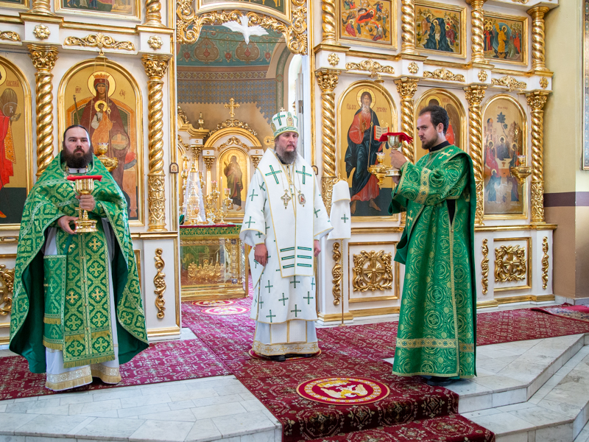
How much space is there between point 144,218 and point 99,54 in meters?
1.84

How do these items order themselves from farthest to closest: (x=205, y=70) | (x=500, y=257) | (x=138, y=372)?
(x=205, y=70), (x=500, y=257), (x=138, y=372)

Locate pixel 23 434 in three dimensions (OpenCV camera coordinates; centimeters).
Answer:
(-171, 135, 336)

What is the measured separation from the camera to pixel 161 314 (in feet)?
19.6

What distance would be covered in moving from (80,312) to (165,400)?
37.8 inches

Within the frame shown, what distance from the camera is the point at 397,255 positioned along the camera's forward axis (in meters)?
4.49

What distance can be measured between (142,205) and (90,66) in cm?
160

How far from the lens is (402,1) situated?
716 centimetres

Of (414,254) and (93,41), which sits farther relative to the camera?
(93,41)

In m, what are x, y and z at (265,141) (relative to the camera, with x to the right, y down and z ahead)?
(-0.68, -1.88, 12.56)

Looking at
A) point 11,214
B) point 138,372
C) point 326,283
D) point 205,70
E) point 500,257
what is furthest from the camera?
point 205,70

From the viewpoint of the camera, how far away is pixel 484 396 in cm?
411

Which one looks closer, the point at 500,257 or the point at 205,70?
the point at 500,257

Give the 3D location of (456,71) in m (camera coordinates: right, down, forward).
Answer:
(2.30, -2.13, 7.64)

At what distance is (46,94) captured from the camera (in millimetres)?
5572

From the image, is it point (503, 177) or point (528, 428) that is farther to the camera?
point (503, 177)

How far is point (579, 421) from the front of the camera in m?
4.18

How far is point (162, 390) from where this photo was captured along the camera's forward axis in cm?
420

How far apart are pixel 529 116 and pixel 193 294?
600cm

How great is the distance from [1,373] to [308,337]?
2733mm

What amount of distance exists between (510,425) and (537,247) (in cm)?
494

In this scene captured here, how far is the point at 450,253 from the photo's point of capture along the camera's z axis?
4092 millimetres

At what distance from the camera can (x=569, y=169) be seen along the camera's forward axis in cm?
787
